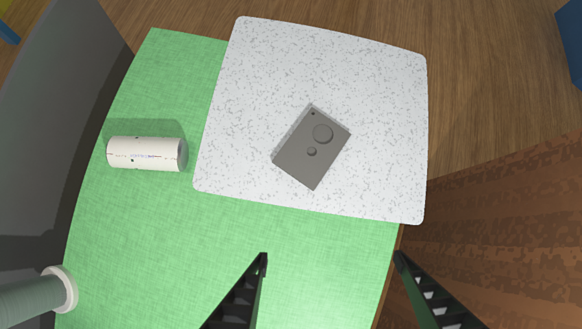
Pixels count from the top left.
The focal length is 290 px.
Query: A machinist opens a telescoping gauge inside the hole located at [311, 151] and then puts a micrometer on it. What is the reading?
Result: 0.016 meters
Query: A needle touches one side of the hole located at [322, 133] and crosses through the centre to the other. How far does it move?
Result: 0.035 meters
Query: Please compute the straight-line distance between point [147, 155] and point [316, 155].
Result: 0.264 meters
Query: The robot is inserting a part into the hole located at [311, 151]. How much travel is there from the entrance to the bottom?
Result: 0.006 meters
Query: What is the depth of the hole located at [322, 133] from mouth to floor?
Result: 0.005 meters
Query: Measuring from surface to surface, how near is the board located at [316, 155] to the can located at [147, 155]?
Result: 0.137 meters
